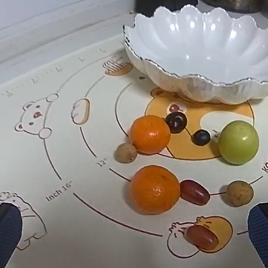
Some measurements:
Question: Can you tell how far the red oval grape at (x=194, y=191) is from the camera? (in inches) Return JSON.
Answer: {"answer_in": 10.3}

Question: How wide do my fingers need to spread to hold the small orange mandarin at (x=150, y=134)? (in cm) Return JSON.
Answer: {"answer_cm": 4.7}

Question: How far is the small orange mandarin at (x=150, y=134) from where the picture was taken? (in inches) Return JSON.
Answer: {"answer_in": 11.8}

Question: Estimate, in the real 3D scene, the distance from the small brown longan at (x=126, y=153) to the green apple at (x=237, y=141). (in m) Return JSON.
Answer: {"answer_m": 0.123}

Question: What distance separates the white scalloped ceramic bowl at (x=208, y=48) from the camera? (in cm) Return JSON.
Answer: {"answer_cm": 50.0}

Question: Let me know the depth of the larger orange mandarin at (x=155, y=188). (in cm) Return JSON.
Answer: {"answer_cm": 24.0}

